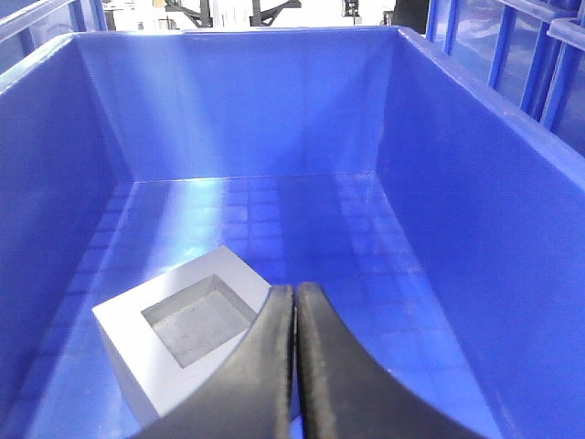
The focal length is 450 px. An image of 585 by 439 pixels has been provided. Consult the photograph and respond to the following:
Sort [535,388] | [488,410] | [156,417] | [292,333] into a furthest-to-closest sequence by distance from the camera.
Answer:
[488,410], [535,388], [156,417], [292,333]

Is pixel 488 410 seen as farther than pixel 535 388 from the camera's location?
Yes

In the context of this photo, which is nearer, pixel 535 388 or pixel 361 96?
pixel 535 388

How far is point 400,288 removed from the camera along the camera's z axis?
385 millimetres

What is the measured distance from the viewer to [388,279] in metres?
0.39

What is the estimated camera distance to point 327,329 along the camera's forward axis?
9.2cm

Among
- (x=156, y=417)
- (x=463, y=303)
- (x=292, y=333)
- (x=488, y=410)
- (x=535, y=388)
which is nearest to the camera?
(x=292, y=333)

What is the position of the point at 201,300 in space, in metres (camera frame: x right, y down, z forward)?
(-0.057, 0.060, 0.289)

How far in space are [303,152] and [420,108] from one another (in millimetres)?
167

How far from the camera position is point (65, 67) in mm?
418

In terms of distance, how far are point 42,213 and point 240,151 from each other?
0.23 m

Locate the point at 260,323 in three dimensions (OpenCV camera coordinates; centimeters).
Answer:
(-0.6, 2.5, 9.5)

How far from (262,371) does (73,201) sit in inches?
15.35

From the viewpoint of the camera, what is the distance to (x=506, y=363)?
272mm

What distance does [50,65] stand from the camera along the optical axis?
391 mm

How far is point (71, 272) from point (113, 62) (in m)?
0.21

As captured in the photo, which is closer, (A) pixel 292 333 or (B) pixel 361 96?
(A) pixel 292 333

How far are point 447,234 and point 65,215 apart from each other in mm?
319

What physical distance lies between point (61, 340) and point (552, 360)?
1.059 feet

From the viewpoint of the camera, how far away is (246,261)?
416mm

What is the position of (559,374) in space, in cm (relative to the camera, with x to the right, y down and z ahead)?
(13.1, 8.3, 22.4)

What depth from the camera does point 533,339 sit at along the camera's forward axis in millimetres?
246

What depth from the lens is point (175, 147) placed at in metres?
0.52
